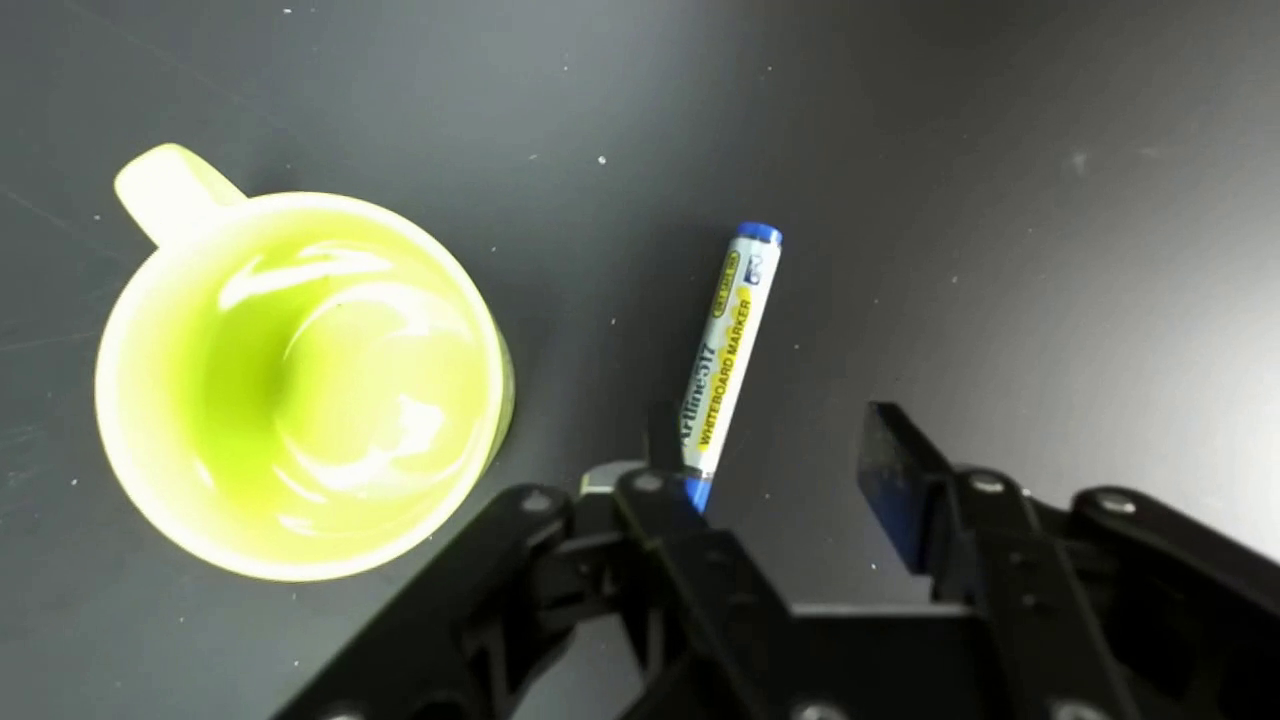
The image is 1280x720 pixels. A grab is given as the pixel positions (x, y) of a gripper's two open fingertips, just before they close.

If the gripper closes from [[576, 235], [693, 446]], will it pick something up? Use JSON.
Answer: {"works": false, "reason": "slips"}

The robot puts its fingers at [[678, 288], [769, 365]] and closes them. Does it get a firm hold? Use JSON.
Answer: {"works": true}

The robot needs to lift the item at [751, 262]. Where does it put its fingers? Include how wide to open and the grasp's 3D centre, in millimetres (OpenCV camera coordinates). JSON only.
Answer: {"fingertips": [[672, 318], [773, 349]], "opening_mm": 40, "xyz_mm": [29, -11, 271]}

